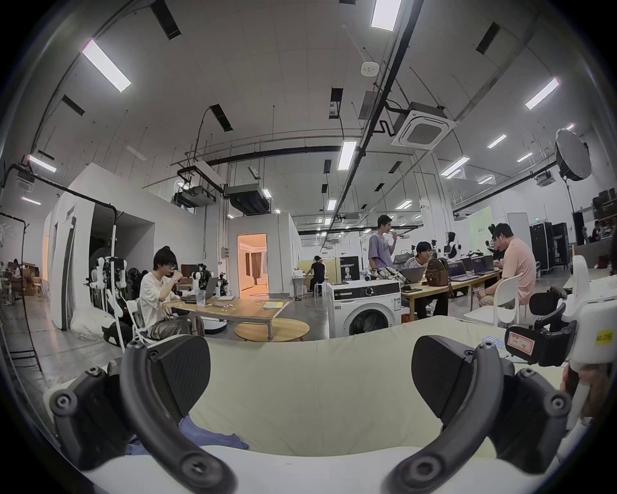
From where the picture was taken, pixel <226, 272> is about 5.92 m away.
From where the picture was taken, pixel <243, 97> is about 3.43 m away.
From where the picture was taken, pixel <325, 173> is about 7.69 m away.
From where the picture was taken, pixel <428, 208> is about 5.75 m away.
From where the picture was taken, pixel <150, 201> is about 3.48 m away.
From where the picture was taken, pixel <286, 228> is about 6.49 m away.
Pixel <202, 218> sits 5.64 m from the camera.
